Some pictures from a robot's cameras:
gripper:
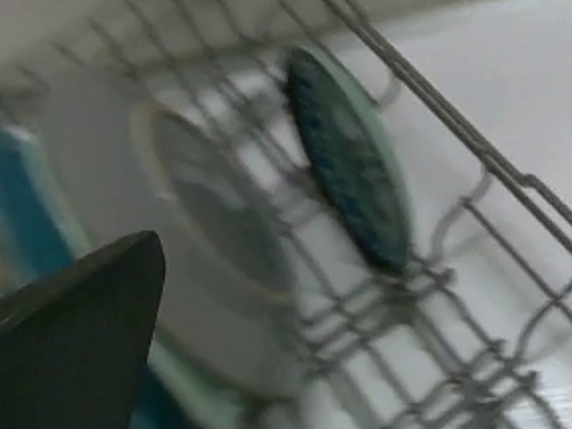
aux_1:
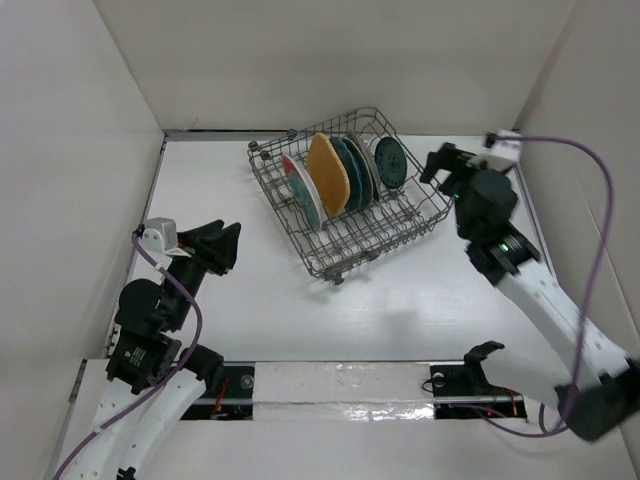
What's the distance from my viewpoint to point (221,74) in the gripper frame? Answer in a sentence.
Measured from the camera, point (221,74) in the gripper frame is 63.7 cm away.
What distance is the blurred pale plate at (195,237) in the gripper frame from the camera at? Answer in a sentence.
The depth at the blurred pale plate at (195,237) in the gripper frame is 37.8 cm.
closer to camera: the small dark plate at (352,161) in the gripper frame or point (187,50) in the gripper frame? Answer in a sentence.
Looking at the small dark plate at (352,161) in the gripper frame and point (187,50) in the gripper frame, the camera sits closer to the small dark plate at (352,161) in the gripper frame.
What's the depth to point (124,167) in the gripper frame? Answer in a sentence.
The camera sees point (124,167) in the gripper frame at a depth of 37.8 cm.
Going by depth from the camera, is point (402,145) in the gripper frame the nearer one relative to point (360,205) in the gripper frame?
no
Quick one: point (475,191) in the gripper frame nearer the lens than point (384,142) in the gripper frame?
no
